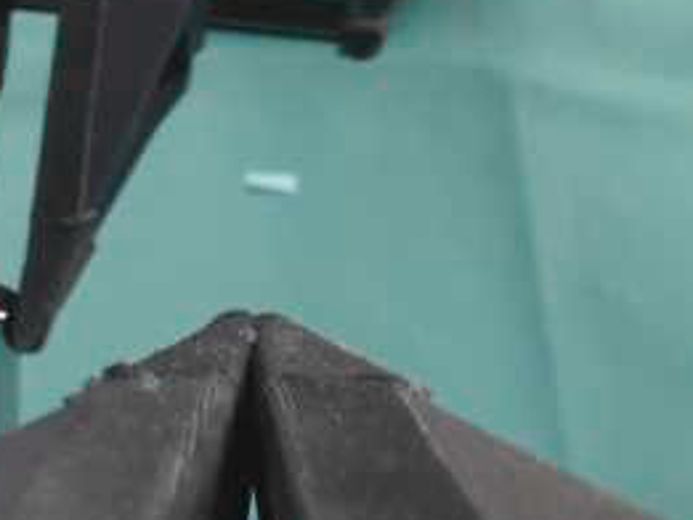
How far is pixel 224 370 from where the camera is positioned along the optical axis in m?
0.104

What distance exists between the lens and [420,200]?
59.2cm

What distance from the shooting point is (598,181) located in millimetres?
610

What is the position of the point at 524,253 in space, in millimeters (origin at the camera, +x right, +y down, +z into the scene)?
(60, -2, 573)

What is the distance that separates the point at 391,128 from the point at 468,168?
0.114ft

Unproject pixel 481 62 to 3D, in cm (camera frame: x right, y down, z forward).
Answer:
(5.3, -7.7, 66.8)

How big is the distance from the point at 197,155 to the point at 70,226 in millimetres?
339

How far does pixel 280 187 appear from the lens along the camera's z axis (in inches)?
23.41

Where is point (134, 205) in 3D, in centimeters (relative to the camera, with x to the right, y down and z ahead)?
(-7.2, -1.9, 57.4)

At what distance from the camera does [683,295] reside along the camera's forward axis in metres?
0.560

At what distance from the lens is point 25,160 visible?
0.587 metres

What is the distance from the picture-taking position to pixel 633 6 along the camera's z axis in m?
0.712

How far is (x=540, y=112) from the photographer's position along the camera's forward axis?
2.113 feet

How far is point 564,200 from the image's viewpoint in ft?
1.964

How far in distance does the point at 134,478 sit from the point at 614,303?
1.599 ft

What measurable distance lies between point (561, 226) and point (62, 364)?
0.185m
